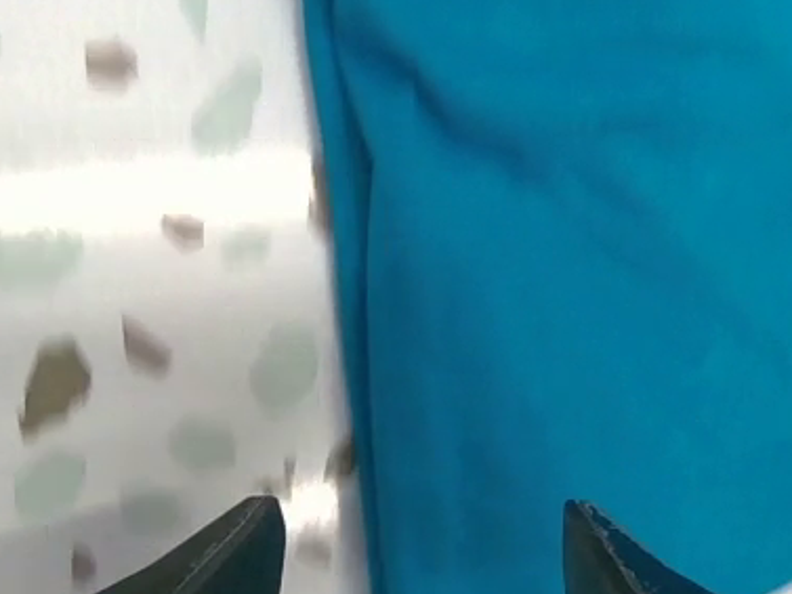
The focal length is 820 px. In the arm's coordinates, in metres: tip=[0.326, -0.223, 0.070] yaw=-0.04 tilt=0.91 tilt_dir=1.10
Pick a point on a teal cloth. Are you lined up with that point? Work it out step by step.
Teal cloth: at (616, 116)
Spot straight below the gripper: (313, 471)
Gap right in the image ≈ 0.078 m
Gap up in the image ≈ 0.092 m
Image right, in the arm's axes = (cos(yaw), sin(yaw)) = (cos(-0.04), sin(-0.04)) = (0.999, -0.040)
Image up, in the arm's axes = (-sin(yaw), cos(yaw)) = (0.040, 0.999)
Move = gap right × image right + gap up × image up = 0.078 × (0.999, -0.040) + 0.092 × (0.040, 0.999) = (0.082, 0.089) m
Target = tip + move = (0.326, -0.223) + (0.082, 0.089) = (0.408, -0.134) m
Length of the move = √(0.082² + 0.089²) = 0.121 m
Lined up (within 0.02 m)? 0.121 ≥ 0.02, so no
